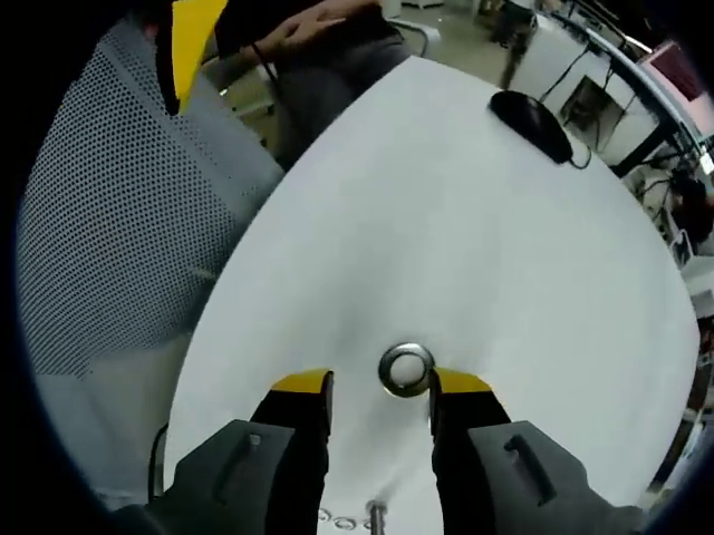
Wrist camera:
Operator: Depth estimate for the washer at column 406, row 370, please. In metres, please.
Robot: Looks like 0.139 m.
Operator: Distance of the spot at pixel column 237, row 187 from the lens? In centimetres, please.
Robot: Its depth is about 15.6 cm.
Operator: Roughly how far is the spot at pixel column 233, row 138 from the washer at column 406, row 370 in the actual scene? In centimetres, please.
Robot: Estimated: 20.0 cm.
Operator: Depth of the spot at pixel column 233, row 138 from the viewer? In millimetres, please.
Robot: I'd say 131 mm.
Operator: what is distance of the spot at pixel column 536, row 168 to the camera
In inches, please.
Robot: Roughly 7.1 in.
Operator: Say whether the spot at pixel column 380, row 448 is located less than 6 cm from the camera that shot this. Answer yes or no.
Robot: No.
